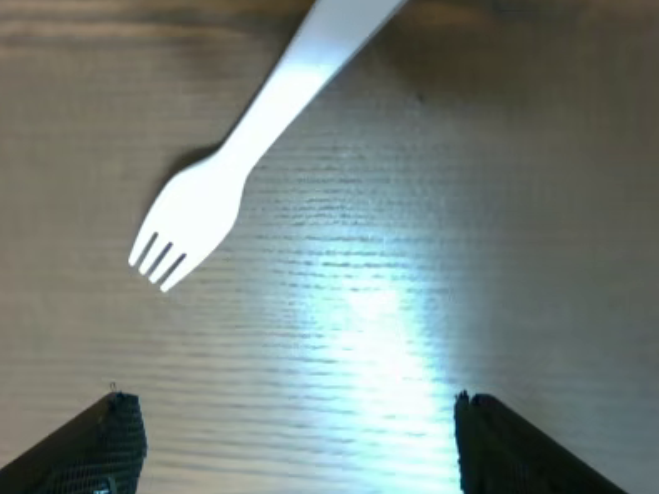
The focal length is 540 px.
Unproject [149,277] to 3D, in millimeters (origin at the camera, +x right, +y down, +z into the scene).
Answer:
(-68, 12, 201)

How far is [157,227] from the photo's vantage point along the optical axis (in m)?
0.194

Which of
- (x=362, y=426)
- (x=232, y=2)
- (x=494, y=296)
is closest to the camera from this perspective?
(x=232, y=2)

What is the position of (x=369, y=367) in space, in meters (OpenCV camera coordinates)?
(0.015, 0.046, 0.210)

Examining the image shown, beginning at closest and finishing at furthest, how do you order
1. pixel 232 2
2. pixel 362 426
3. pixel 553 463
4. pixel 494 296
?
pixel 553 463 → pixel 232 2 → pixel 494 296 → pixel 362 426

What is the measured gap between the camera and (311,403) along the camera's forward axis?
0.216m

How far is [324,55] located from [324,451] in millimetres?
154

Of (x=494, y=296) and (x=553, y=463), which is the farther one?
(x=494, y=296)

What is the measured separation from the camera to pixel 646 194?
0.596 feet

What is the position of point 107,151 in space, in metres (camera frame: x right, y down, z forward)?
(-0.078, -0.034, 0.185)

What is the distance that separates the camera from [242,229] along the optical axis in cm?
19.3

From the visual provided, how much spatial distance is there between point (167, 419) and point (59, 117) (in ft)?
0.417

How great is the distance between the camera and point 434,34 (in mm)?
168

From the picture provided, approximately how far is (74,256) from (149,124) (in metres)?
0.061

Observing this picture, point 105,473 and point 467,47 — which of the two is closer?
point 105,473

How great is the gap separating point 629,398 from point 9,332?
0.796ft

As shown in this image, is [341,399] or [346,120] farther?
[341,399]

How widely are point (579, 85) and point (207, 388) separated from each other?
172 mm

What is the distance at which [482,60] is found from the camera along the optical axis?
0.556ft

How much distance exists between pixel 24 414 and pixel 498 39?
237mm

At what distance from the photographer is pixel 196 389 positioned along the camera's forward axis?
0.218m

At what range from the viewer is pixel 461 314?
0.656 feet

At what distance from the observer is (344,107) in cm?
17.7
